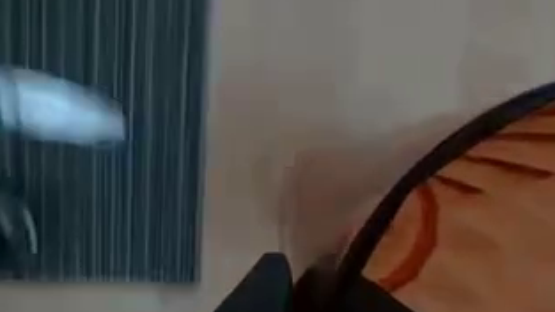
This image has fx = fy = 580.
### Estimate the true distance between the point at 456,71 and the point at 492,23.
A: 4.7 cm
B: 15.7 cm
C: 2.6 cm
D: 8.6 cm
C

### What is the Euclidean distance between the point at 77,66 and the point at 55,176?
A: 4.5 cm
B: 2.1 cm
A

### Measure the straight-line distance from the point at 437,75 to the point at 203,55.
A: 16.4 cm
B: 43.9 cm
C: 26.9 cm
D: 10.0 cm
D

